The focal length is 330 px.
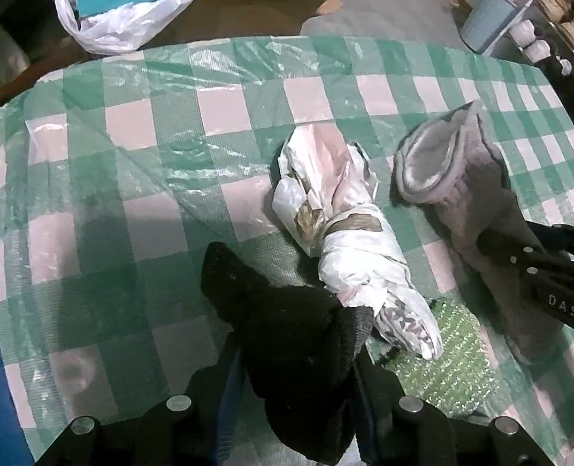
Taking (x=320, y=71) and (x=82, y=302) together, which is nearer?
(x=82, y=302)

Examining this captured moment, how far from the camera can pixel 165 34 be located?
35.7cm

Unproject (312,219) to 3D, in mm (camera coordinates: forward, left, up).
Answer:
(162, -13, 7)

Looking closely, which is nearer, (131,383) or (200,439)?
(200,439)

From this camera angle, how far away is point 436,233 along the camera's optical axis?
219mm

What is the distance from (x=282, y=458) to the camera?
0.14 meters

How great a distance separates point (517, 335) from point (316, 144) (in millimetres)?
194

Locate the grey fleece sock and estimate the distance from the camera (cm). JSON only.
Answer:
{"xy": [460, 185], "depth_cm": 20.1}

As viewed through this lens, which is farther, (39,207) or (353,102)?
(353,102)

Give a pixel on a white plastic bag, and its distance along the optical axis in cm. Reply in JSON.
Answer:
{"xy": [118, 20], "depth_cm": 28.0}

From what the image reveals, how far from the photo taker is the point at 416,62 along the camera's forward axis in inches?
9.75

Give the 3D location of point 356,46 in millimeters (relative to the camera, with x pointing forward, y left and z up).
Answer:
(228, -54, 150)

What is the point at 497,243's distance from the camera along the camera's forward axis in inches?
7.20

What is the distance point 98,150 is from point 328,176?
0.13 meters

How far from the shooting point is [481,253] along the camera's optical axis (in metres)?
0.20

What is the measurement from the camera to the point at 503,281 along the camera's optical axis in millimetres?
181

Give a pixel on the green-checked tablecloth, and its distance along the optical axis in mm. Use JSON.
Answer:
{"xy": [107, 217], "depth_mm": 156}

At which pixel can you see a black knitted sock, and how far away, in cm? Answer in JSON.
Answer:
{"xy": [289, 324], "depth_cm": 10.3}

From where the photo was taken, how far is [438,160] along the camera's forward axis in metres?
0.20

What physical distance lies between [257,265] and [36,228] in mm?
125

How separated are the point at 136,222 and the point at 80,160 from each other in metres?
0.05
